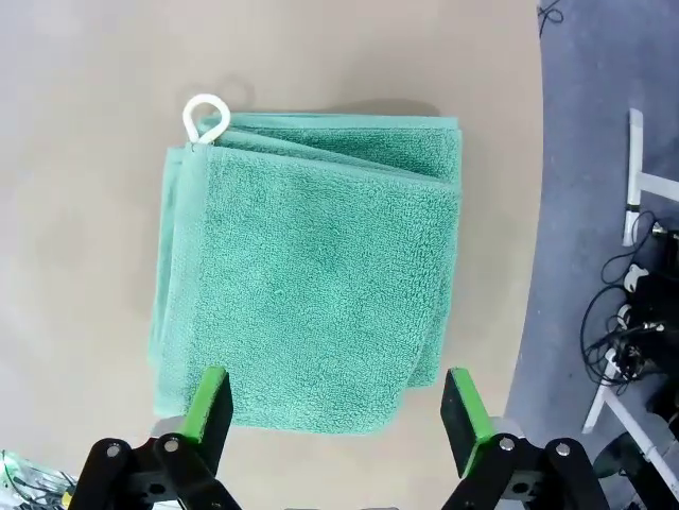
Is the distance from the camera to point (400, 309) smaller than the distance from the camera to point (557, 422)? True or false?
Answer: true
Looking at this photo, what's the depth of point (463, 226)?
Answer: 0.259 meters
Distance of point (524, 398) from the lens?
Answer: 1.389 meters
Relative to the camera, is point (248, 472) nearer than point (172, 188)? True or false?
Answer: false
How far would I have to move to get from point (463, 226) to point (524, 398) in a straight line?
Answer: 1.433 meters
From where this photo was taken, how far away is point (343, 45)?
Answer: 0.221 meters
